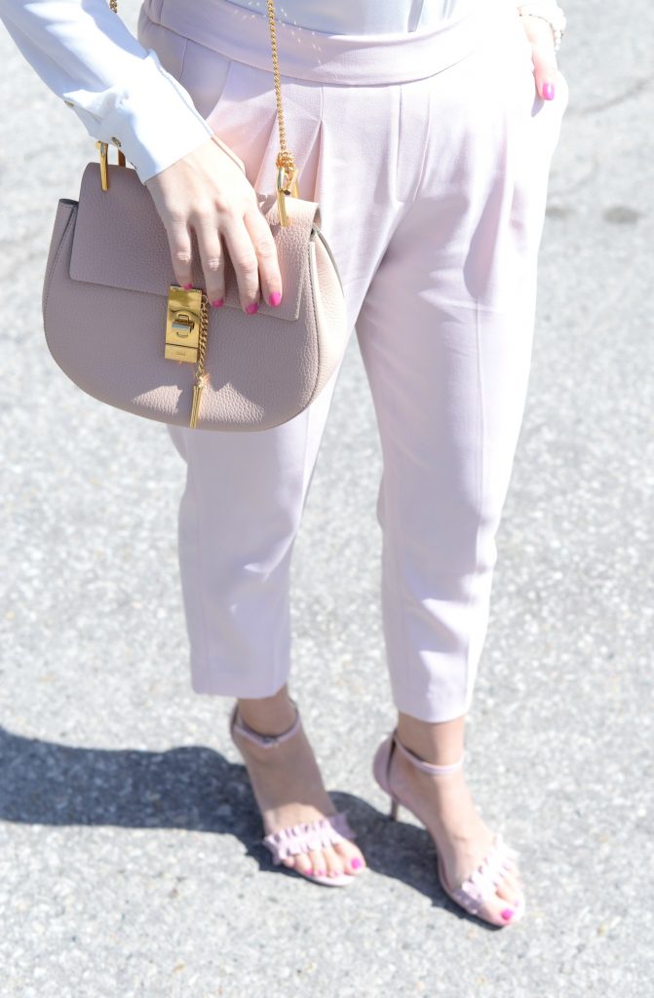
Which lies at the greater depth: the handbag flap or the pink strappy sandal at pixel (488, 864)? The pink strappy sandal.
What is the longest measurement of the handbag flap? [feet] 0.6 ft.
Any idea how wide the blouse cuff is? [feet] 0.4 ft.
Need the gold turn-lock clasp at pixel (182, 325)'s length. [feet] 0.2 ft.
